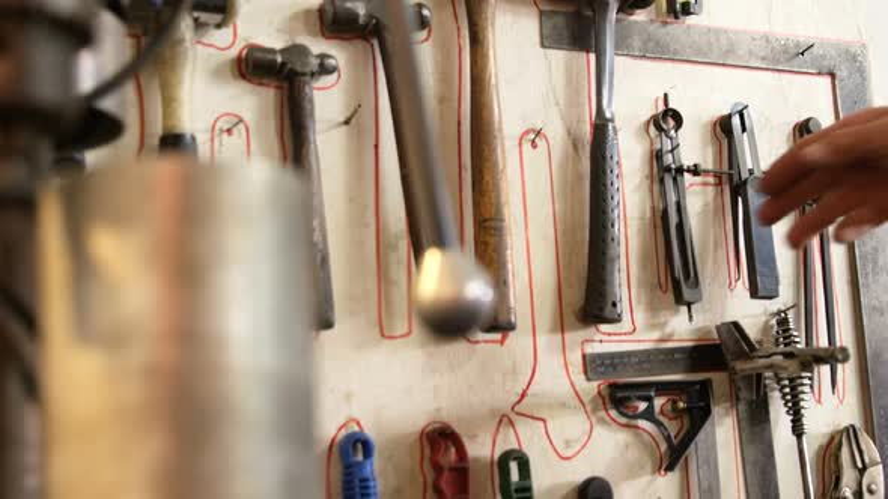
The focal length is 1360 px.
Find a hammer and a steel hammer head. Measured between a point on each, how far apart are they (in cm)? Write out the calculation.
Hammer: pixel (304, 146), depth ≈ 132.9 cm
Steel hammer head: pixel (288, 63), depth ≈ 134.4 cm
Gap across the image ≈ 8.5 cm
Depth gap = 134.4 - 132.9 = 1.5 cm
Straight-line distance = √(gap across the image² + depth gap²) = √(8.5² + 1.5²) = 8.6 cm
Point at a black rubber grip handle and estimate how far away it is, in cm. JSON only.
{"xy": [604, 230], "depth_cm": 142.9}
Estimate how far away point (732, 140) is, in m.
1.55
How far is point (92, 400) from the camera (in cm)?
75.0
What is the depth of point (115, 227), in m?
0.75
